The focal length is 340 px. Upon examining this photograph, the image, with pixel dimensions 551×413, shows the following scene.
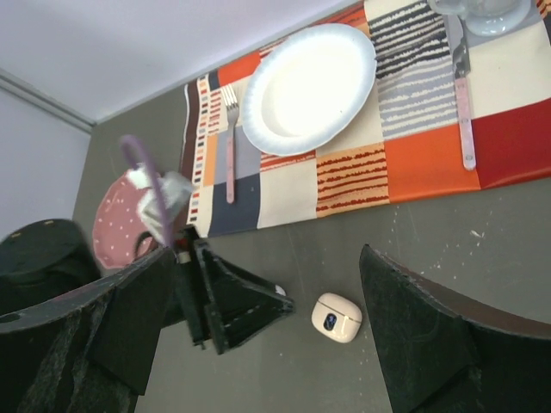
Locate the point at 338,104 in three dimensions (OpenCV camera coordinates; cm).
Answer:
(8.5, -14.0, 44.9)

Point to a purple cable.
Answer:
(157, 195)

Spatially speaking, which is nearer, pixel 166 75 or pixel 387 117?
pixel 387 117

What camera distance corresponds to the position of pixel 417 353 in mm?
92

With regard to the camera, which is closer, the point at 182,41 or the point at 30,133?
the point at 182,41

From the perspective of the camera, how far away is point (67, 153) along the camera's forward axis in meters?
0.828

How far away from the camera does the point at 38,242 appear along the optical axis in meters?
0.228

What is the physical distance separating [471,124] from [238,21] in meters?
0.437

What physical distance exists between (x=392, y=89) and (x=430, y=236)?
20.0 centimetres

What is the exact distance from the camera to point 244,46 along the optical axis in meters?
0.641

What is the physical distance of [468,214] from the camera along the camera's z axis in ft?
1.146

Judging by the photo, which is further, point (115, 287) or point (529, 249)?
point (529, 249)

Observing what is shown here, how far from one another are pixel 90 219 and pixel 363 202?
59.3 centimetres

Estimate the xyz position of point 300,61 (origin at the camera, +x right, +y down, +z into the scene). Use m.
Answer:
(0.038, -0.222, 0.505)

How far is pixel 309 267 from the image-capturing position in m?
0.423

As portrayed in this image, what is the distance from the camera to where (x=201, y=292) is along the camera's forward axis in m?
0.288

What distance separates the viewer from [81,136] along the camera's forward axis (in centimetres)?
86.7

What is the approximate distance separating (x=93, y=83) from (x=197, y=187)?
0.407m
